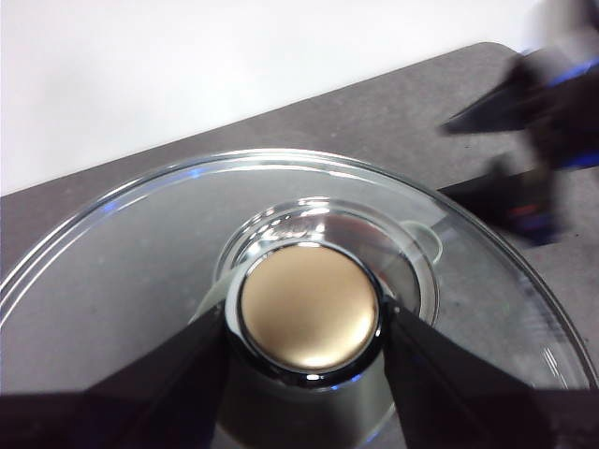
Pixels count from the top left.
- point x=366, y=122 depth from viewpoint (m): 0.893
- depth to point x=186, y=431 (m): 0.090
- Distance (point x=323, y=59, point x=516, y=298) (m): 0.803
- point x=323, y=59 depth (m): 0.892
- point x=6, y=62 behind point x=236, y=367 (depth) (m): 0.482
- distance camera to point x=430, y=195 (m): 0.201
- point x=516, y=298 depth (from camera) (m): 0.187
